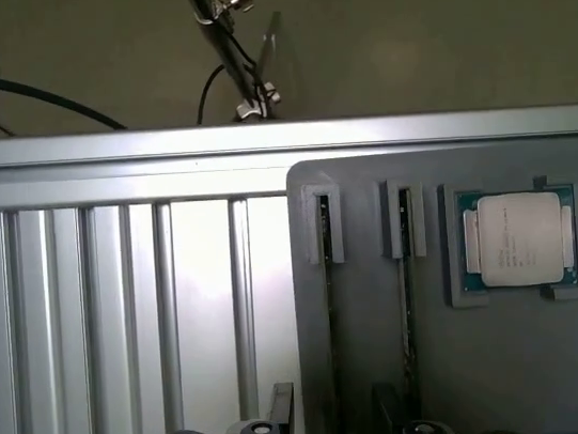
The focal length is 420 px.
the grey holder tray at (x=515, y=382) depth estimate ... 8 inches
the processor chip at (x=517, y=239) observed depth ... 7 inches
